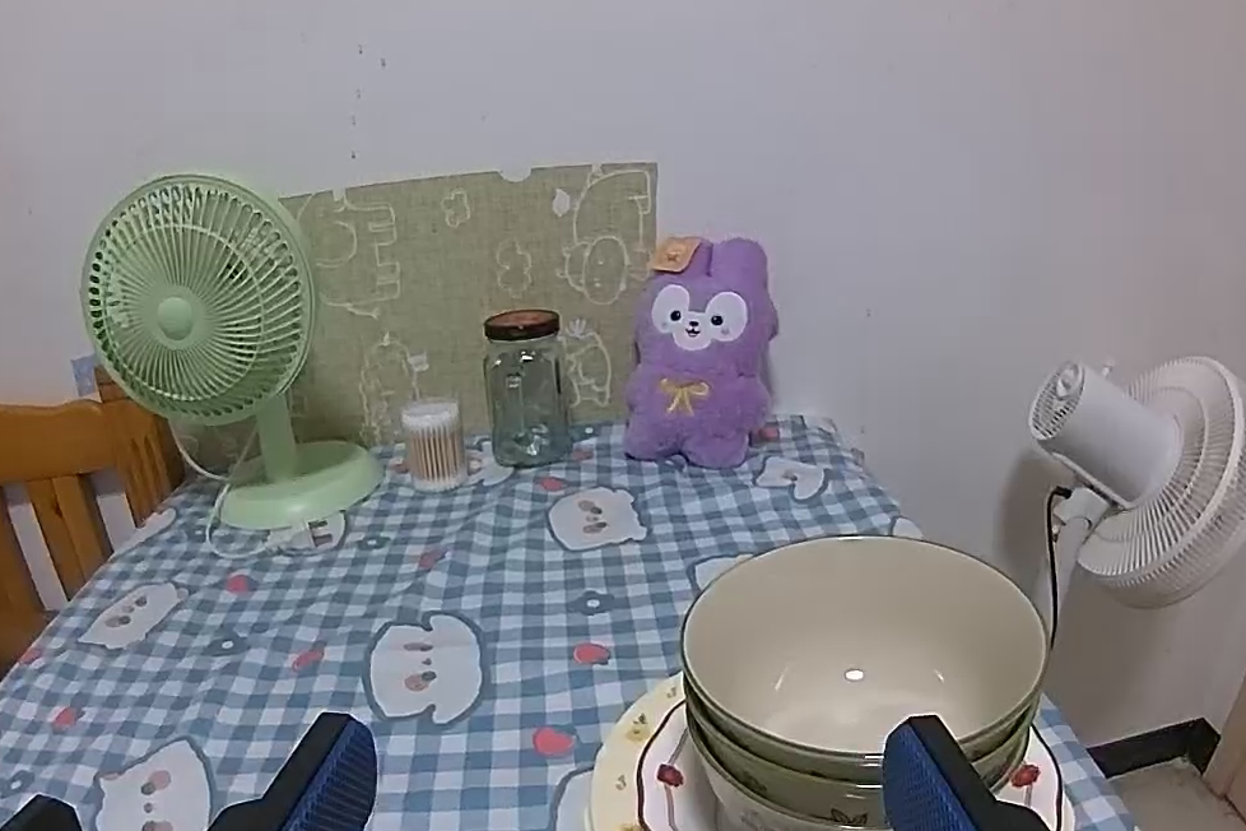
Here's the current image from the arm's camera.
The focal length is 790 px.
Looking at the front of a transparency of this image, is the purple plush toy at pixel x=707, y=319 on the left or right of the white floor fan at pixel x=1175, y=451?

left

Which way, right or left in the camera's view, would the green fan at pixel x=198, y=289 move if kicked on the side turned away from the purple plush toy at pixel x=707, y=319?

right

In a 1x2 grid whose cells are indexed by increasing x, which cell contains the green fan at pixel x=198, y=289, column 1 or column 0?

column 0

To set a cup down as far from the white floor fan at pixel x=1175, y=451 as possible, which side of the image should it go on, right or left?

left

